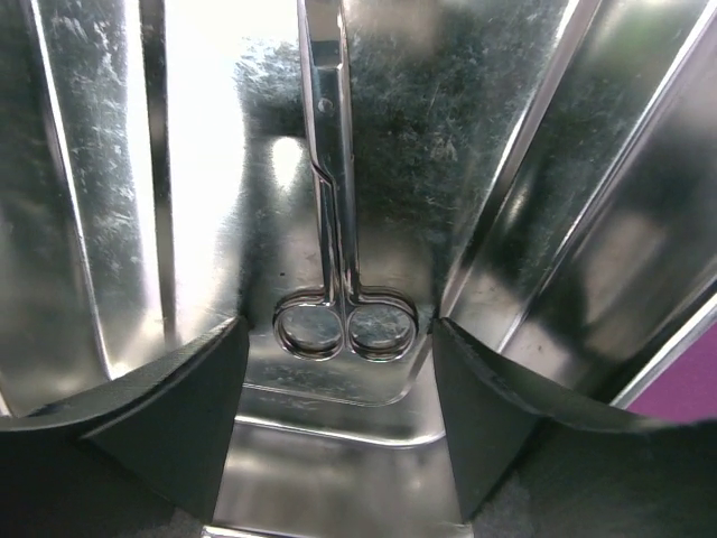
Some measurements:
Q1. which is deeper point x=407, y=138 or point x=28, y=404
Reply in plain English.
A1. I think point x=28, y=404.

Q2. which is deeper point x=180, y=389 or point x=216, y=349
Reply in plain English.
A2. I think point x=216, y=349.

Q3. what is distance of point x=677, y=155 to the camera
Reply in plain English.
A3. The depth is 9.7cm.

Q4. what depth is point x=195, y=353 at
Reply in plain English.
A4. About 10.7cm.

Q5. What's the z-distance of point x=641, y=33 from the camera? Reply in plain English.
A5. Close to 9.0cm.

